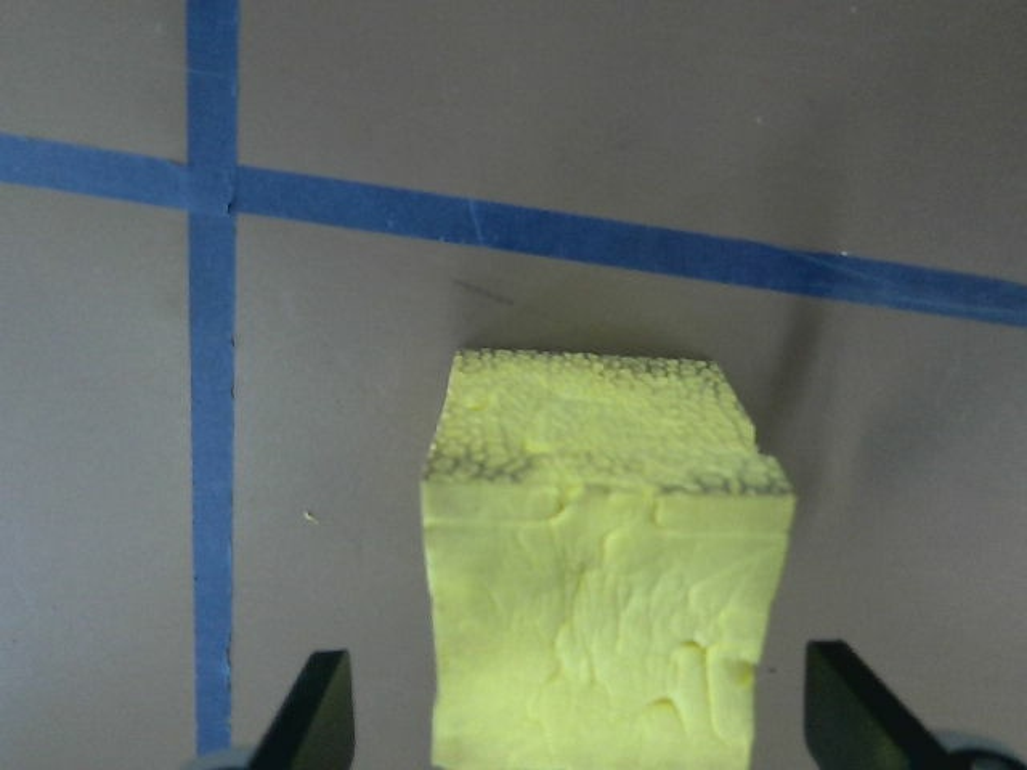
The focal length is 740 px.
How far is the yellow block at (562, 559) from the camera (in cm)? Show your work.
Actual span ≈ 5.8 cm
Edges: (426, 559), (785, 559)
Span in the image = 785 − 426 = 359 px
Distance from the camera = focal length × actual span ÷ span in the image = 740 × 5.8 ÷ 359 = 12.0 cm
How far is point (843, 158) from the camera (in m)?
0.153
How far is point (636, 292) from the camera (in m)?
0.164
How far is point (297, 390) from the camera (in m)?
0.174
